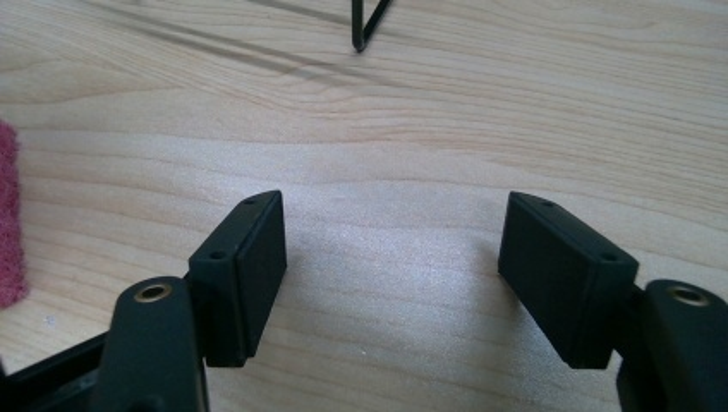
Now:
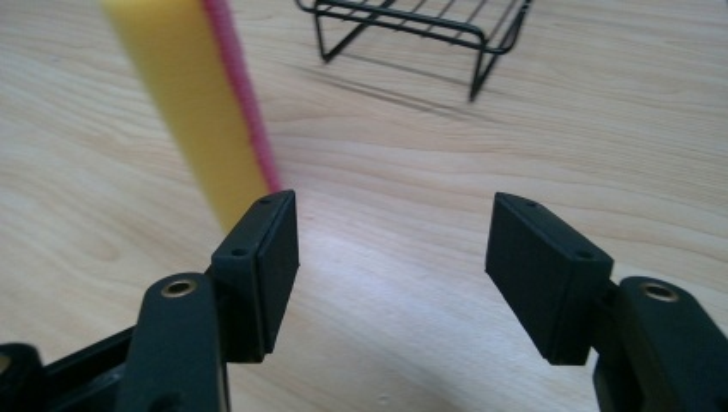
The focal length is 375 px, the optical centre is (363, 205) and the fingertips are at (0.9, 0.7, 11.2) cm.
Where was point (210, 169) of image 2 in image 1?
out of view
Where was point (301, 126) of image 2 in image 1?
[80, 109]
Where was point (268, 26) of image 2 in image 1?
out of view
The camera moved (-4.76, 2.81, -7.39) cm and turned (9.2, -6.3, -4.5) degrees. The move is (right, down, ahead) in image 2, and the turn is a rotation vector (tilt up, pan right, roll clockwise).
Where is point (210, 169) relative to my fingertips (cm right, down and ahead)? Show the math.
In image 1: out of view, so can't triangulate
Depth ≈ 13.8 cm
Right of the camera = (x − centre x) × depth ÷ focal length = (210 − 363) × 13.8 ÷ 375 = -5.6 cm
Down from the camera = (y − centre y) × depth ÷ focal length = (169 − 205) × 13.8 ÷ 375 = -1.3 cm
From the fingertips = (right, down, depth) − fingertips = (-5.6, -1.3, 13.8) − (0.9, 0.7, 11.2) = (-6.5, -2.0, 2.6) cm
Between the fingers? no
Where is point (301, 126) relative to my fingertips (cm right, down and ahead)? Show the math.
In image 1: (80, 109)
Lens distortion: small
Corrected for the turn = (80, 109) rotated by (-9.2, 6.3, 4.5) degrees = (152, 157)
Parallax in x = 152 − 301 = -149 px
Pixels from centre = 152 − 363 = -211 px
Depth = (focal length × move right − pixels from centre × move ahead) ÷ parallax = (375 × (-4.76) − (-211) × (-7.39)) ÷ (-149) = (-1785 − 1559.29) ÷ (-149) = -3344.29 ÷ (-149) = 22.4 cm
Right of the camera = (x − centre x) × depth ÷ focal length = (301 − 363) × 22.4 ÷ 375 = -3.7 cm
Down from the camera = (y − centre y) × depth ÷ focal length = (126 − 205) × 22.4 ÷ 375 = -4.7 cm
From the fingertips = (right, down, depth) − fingertips = (-3.7, -4.7, 22.4) − (0.9, 0.7, 11.2) = (-4.6, -5.4, 11.2) cm
Between the fingers? no
